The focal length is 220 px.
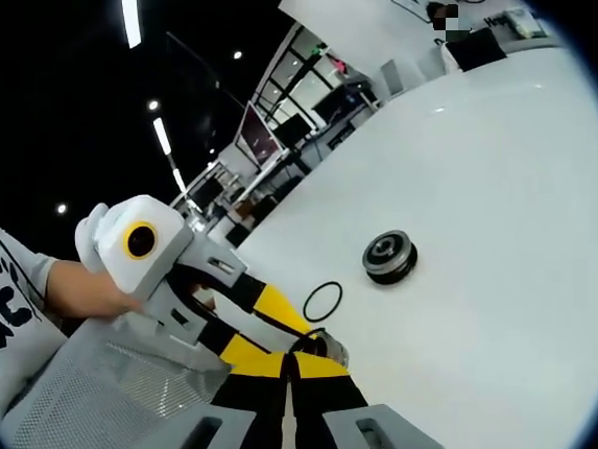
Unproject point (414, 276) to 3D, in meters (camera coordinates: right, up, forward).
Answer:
(0.082, -0.035, 0.138)

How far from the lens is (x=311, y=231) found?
333 millimetres

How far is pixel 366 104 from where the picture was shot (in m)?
1.855

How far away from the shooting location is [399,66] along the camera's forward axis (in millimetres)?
1393

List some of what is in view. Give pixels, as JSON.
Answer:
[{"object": "loose black ring", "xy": [321, 301]}]

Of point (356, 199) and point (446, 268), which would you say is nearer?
point (446, 268)

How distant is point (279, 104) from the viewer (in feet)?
11.008

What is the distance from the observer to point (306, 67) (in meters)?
2.591

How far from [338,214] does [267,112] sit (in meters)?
3.848

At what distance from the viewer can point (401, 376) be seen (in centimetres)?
8.9

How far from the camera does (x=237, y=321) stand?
272mm

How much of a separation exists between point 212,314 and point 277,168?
67.9 cm

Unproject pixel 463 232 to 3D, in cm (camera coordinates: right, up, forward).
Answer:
(12.1, -0.3, 12.9)

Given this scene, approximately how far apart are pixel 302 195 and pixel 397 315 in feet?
1.498

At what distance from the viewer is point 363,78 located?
174.1 cm

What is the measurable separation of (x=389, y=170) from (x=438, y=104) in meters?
0.265

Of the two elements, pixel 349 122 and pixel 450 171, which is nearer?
pixel 450 171

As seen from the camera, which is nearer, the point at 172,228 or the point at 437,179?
the point at 172,228
